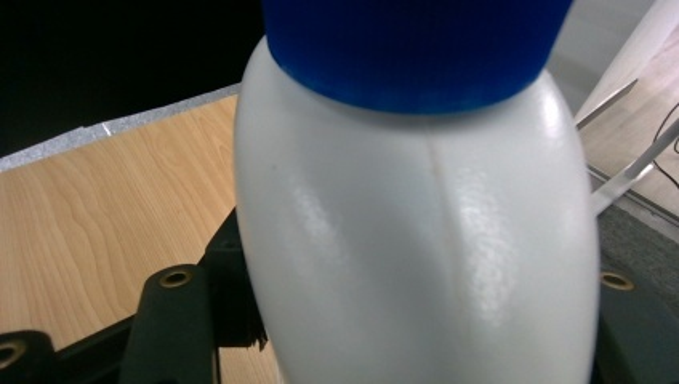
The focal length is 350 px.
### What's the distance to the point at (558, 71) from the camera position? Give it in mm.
1360 millimeters

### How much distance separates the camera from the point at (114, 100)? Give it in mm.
1166 millimeters

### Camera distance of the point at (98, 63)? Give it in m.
1.070 meters

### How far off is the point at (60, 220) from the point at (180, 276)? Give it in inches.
16.4 inches

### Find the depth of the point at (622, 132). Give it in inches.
62.2 inches

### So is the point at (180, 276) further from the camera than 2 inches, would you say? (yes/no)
yes

